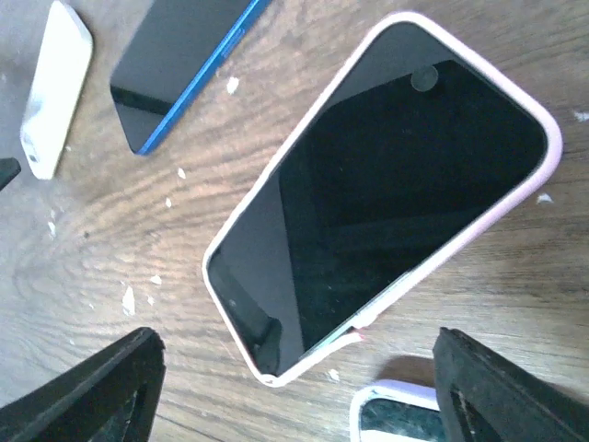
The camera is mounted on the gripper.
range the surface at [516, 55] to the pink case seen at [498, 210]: 1.9 inches
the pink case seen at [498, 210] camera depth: 4.2 inches
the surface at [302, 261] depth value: 6.0 inches
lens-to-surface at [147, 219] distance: 9.7 inches
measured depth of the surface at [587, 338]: 4.0 inches
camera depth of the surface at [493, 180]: 4.2 inches
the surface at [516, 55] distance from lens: 4.3 inches
